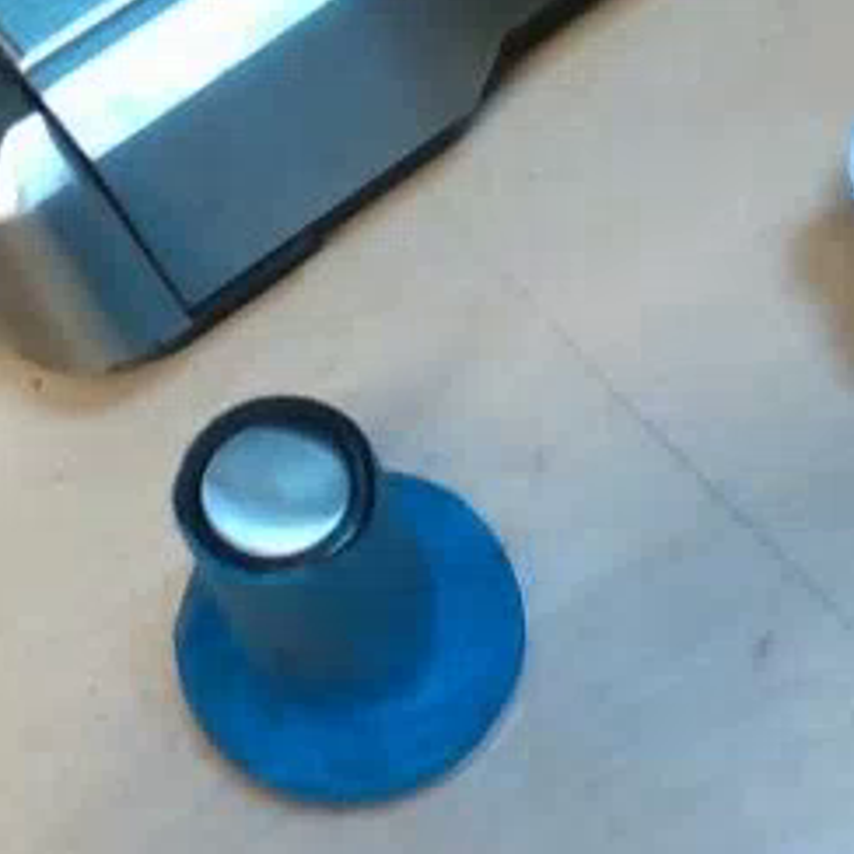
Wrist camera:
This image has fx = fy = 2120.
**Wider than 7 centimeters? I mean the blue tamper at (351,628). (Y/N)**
N

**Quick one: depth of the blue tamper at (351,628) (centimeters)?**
27.7 centimeters

